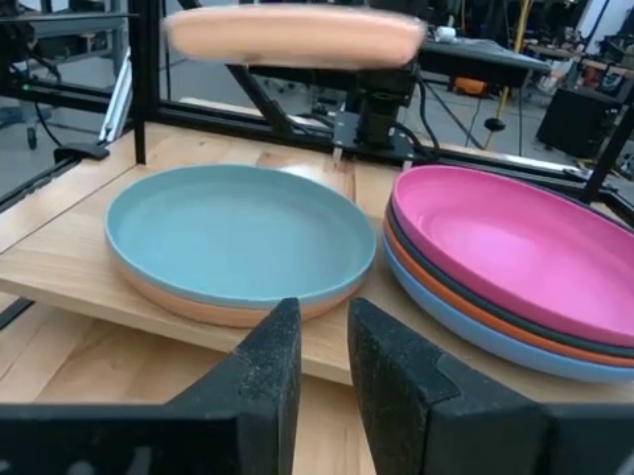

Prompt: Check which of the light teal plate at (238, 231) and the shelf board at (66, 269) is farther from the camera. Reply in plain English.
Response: Of the light teal plate at (238, 231) and the shelf board at (66, 269), the one with the larger depth is the light teal plate.

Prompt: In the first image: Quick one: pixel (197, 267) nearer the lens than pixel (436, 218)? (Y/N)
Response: Y

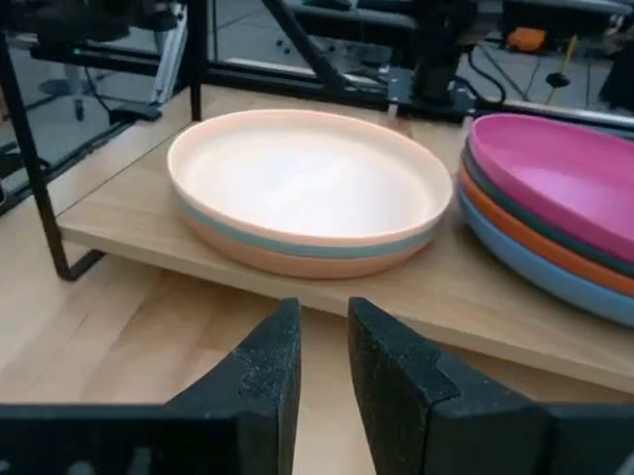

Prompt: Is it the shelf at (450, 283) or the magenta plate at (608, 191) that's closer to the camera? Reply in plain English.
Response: Weighing the shelf at (450, 283) against the magenta plate at (608, 191) for camera distance, the nearer is the shelf.

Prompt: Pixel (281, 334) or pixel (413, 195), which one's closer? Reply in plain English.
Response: Looking at pixel (413, 195) and pixel (281, 334), what sits nearer the lens is pixel (281, 334).

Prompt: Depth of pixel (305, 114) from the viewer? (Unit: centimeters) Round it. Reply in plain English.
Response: Pixel (305, 114) sits 37 cm from the camera.

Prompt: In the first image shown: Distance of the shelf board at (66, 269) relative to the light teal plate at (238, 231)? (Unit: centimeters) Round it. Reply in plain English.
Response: The actual distance between the light teal plate at (238, 231) and the shelf board at (66, 269) is close to 12 cm.

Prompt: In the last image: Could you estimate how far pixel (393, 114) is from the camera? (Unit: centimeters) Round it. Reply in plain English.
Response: The camera sees pixel (393, 114) at a depth of 59 cm.

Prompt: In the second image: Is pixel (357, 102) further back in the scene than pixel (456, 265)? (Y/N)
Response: Y

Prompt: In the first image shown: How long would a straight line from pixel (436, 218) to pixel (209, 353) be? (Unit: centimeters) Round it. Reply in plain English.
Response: Measured point to point, pixel (436, 218) and pixel (209, 353) are 20 cm apart.

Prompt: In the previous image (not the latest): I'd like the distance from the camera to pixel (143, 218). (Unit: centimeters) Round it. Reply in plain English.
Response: Pixel (143, 218) sits 31 cm from the camera.

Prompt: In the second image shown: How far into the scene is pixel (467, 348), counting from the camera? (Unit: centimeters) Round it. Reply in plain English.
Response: From the lens, pixel (467, 348) is about 23 cm away.

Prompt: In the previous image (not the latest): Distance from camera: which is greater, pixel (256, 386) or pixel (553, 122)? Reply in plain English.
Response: Checking pixel (256, 386) against pixel (553, 122), the farther from the camera turns out to be pixel (553, 122).

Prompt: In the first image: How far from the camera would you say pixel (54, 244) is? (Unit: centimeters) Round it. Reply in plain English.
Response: The camera sees pixel (54, 244) at a depth of 27 cm.

